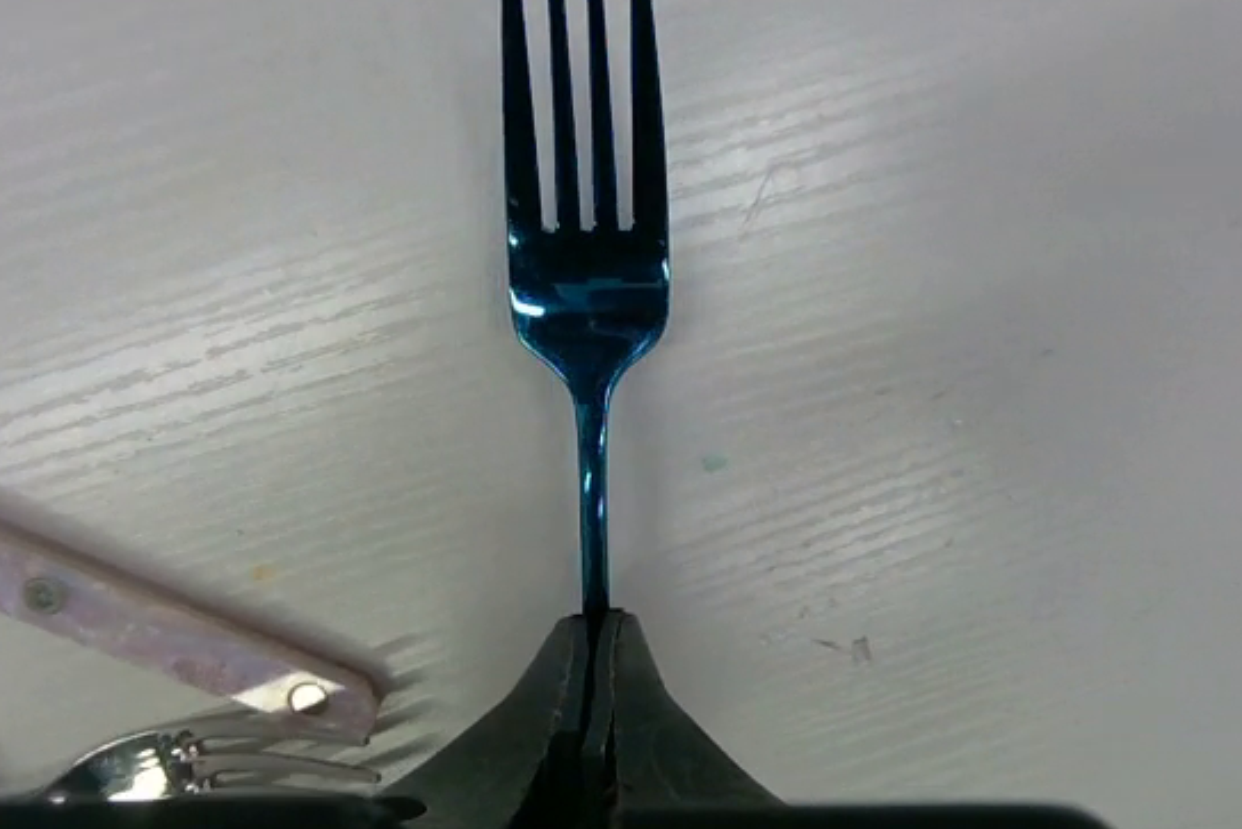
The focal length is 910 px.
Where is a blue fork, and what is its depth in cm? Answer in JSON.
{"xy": [587, 286], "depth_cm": 13.5}
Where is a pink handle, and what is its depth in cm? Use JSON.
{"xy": [126, 617], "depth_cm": 15.1}
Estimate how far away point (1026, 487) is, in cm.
16.0
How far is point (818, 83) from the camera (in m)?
0.142
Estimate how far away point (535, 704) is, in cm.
10.4
